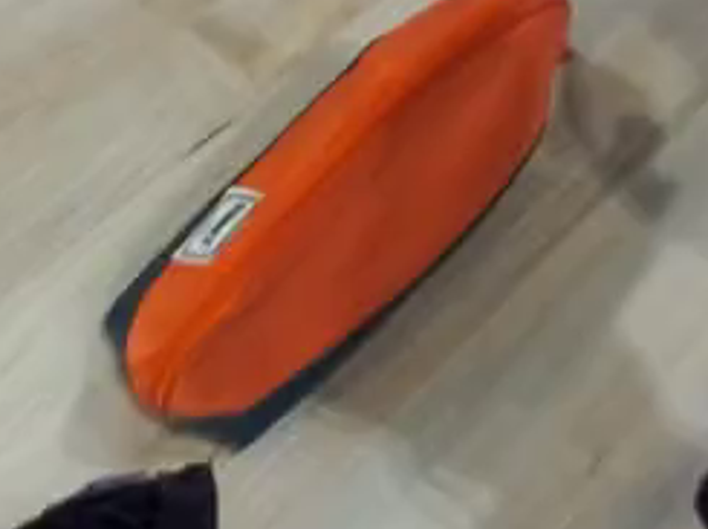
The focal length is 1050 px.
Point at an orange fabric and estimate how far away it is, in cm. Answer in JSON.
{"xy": [394, 157], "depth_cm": 36.9}
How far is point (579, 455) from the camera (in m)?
0.436
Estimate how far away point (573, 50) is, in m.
0.493
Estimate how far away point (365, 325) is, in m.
0.429
